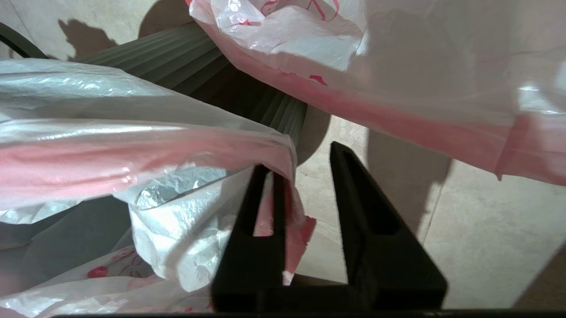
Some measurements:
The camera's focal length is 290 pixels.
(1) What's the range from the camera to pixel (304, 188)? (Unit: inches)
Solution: Approx. 18.4in.
